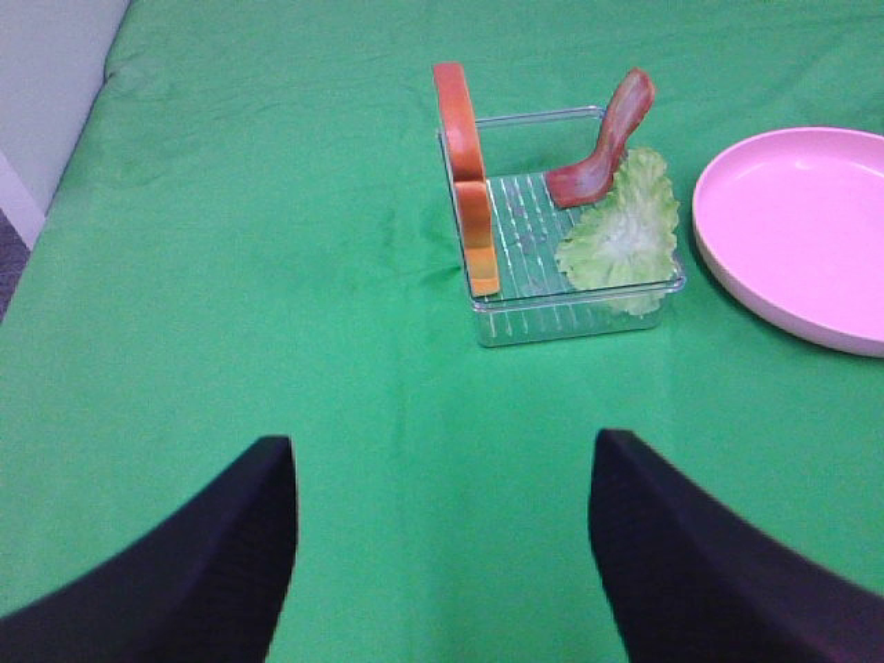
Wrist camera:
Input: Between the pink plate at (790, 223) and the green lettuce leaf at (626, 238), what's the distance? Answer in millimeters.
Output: 125
